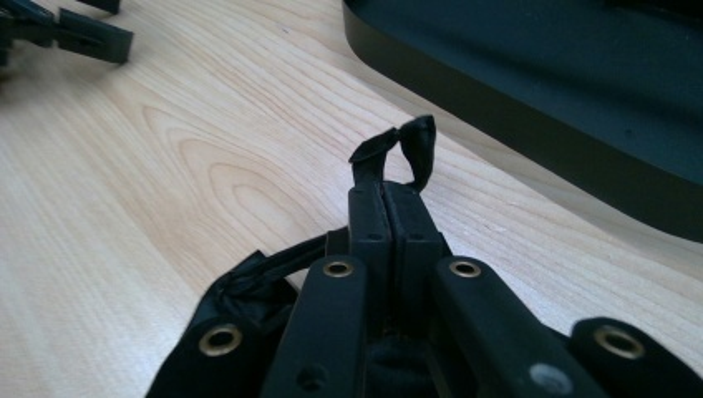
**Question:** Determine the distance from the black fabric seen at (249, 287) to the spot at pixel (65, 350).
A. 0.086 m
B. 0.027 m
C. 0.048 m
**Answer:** A

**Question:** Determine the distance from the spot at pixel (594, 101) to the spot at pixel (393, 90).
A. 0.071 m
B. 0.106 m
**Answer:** B

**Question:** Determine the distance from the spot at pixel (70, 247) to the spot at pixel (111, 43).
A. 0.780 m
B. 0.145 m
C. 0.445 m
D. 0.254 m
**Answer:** B

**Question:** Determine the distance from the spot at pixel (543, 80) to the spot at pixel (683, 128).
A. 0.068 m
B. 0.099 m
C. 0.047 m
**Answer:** A

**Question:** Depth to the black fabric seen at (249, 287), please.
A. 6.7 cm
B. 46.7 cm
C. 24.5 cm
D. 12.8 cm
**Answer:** D

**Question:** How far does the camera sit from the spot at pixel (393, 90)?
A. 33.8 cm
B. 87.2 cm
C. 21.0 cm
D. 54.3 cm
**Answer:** C

